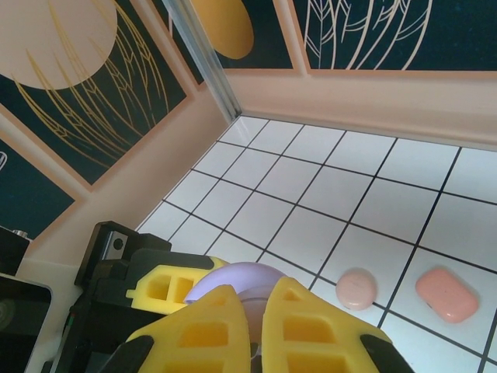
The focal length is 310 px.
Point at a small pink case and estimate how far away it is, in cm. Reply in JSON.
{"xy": [446, 294], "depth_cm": 34.8}
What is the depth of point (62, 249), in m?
0.630
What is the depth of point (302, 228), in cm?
50.8
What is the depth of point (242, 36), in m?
0.651
